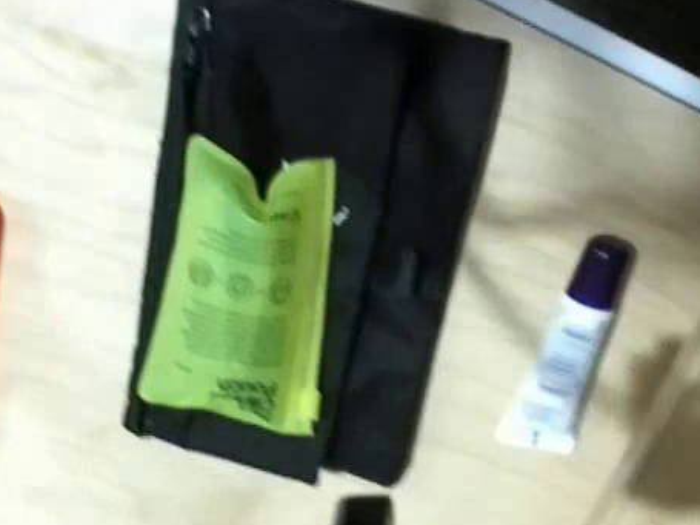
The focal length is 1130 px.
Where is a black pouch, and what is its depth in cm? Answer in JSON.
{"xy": [313, 76], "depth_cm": 35.4}
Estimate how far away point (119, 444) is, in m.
0.44
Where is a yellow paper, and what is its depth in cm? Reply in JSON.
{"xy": [237, 322], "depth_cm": 37.5}
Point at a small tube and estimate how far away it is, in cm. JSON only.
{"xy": [545, 414], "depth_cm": 39.9}
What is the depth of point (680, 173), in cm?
36.9
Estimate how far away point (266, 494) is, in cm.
44.2
